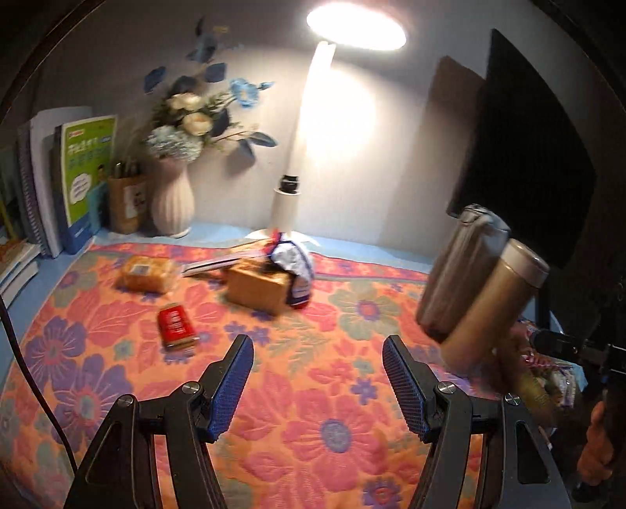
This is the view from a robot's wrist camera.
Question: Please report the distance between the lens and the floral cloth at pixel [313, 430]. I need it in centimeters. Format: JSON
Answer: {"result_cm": 19.6}

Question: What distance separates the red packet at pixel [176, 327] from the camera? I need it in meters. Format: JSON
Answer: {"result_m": 0.239}

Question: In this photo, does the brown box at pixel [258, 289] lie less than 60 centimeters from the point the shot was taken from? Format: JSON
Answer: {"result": true}

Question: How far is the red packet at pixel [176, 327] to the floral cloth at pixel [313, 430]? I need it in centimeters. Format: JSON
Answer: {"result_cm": 18.5}

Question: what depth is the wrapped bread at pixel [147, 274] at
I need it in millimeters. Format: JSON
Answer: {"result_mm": 268}

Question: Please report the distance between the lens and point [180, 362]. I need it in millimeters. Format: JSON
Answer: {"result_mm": 218}

